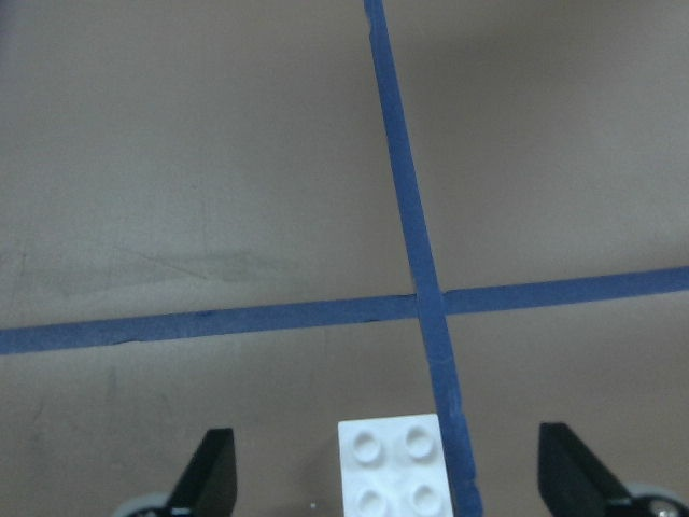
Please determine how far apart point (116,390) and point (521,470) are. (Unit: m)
0.147
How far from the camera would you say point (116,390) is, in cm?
18.3
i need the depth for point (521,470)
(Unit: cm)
17.4
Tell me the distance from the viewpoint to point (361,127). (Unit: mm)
237
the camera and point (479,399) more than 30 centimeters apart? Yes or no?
no
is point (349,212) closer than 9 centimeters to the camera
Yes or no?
no
